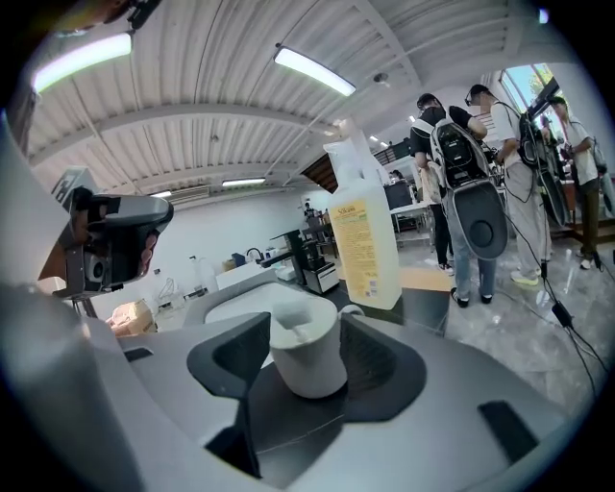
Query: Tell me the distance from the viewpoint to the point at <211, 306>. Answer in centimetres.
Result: 49 centimetres.
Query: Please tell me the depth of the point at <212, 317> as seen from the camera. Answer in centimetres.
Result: 39 centimetres.
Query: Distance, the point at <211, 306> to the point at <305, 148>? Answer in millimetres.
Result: 4002 millimetres.
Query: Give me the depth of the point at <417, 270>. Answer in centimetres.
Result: 83 centimetres.
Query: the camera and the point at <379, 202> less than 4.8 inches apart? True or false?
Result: False.
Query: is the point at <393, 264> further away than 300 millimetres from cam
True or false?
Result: False.
